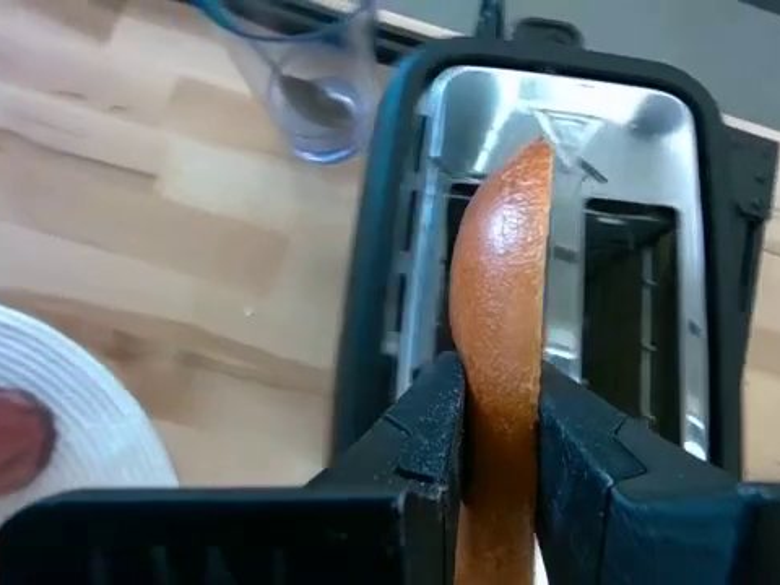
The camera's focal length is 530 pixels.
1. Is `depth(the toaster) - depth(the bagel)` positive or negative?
positive
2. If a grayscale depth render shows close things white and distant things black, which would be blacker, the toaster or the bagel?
the toaster
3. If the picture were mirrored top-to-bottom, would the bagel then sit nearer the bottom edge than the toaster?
no
